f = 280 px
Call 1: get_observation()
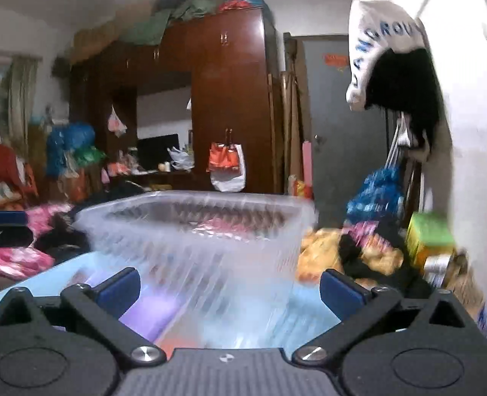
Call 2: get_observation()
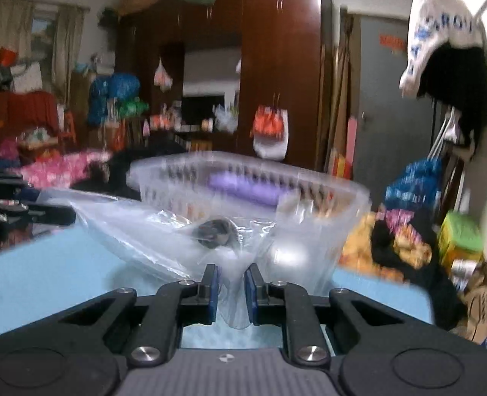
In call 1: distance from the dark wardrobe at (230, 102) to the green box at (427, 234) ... 80.7 inches.
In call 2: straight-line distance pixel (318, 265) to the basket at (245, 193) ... 5.9 inches.
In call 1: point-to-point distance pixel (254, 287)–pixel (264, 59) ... 97.7 inches.
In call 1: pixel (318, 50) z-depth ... 96.6 inches.
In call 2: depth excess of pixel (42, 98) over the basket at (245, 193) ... 82.4 inches.
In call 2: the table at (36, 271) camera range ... 12.1 inches.
